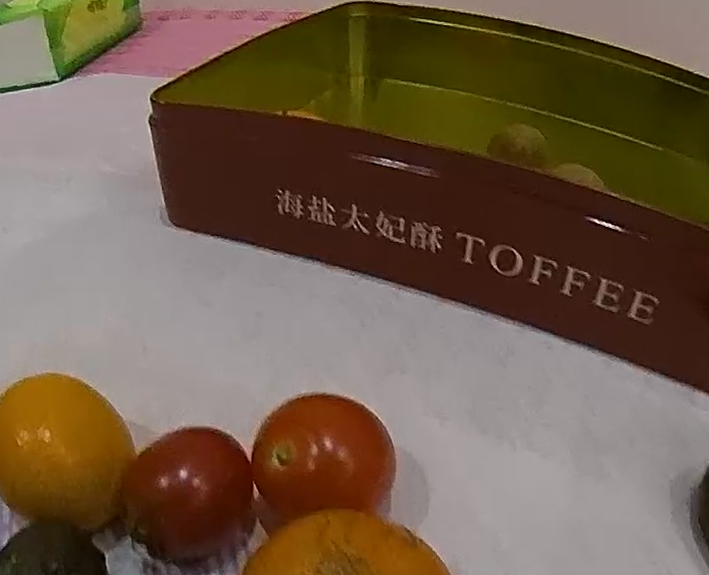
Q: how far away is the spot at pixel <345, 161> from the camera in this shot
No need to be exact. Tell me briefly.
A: From the viewpoint of this photo, the spot at pixel <345, 161> is 0.18m away.
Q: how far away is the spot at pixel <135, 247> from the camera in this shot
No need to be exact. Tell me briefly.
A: From the viewpoint of this photo, the spot at pixel <135, 247> is 0.22m away.
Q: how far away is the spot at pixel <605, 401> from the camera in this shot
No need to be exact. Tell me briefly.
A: From the viewpoint of this photo, the spot at pixel <605, 401> is 0.16m away.
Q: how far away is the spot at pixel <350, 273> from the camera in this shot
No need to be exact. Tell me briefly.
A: From the viewpoint of this photo, the spot at pixel <350, 273> is 0.20m away.
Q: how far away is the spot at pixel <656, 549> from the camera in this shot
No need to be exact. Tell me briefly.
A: From the viewpoint of this photo, the spot at pixel <656, 549> is 0.12m away.
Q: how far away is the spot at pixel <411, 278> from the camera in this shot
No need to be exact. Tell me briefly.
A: From the viewpoint of this photo, the spot at pixel <411, 278> is 0.19m away.
